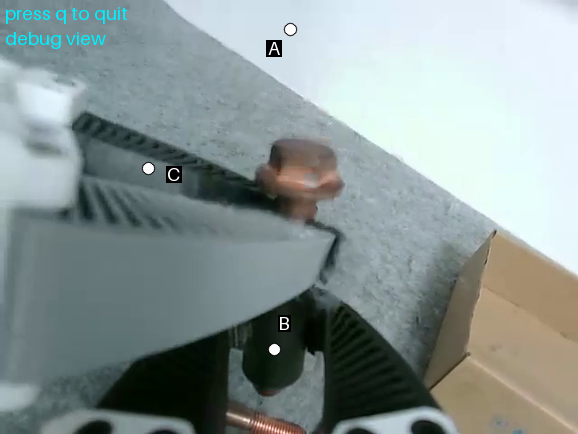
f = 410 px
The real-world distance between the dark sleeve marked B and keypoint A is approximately 48.3 cm.
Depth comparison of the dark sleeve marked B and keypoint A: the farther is keypoint A.
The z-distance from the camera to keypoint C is 8.8 cm.
